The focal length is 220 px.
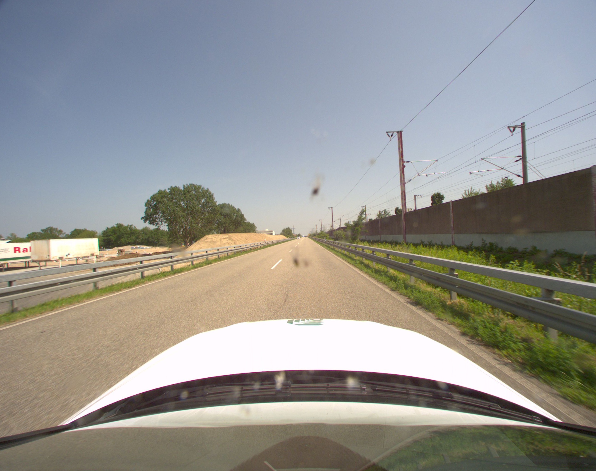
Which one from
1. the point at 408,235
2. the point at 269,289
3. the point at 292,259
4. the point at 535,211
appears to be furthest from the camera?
the point at 408,235

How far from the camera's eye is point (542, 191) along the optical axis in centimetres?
944

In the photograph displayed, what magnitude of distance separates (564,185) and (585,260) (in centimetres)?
289

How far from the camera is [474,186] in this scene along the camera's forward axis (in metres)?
55.0

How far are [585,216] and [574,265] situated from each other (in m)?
1.89

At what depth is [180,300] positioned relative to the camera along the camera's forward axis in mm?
5573

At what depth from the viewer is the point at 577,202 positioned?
823 centimetres

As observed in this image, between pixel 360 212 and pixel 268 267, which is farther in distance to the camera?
pixel 360 212

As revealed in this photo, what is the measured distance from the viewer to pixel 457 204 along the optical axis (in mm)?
14745

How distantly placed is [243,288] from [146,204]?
3674 centimetres

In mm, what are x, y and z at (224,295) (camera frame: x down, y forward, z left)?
(1613, 5961, 2061)

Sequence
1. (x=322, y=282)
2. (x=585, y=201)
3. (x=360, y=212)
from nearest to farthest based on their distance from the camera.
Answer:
1. (x=322, y=282)
2. (x=585, y=201)
3. (x=360, y=212)

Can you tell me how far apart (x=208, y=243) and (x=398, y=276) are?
2859 cm

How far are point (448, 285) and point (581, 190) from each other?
27.1 feet

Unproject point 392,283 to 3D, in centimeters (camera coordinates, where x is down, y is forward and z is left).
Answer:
(141, 649, -263)

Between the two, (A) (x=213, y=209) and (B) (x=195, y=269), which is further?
(A) (x=213, y=209)

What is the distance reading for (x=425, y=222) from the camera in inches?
739

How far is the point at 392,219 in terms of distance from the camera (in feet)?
84.6

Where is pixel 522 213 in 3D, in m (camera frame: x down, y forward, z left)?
(-0.92, 10.34, -10.23)

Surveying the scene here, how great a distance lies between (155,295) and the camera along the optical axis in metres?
6.08

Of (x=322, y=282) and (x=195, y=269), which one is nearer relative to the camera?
(x=322, y=282)

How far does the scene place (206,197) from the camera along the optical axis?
3871cm

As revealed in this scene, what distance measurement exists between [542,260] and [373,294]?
825cm
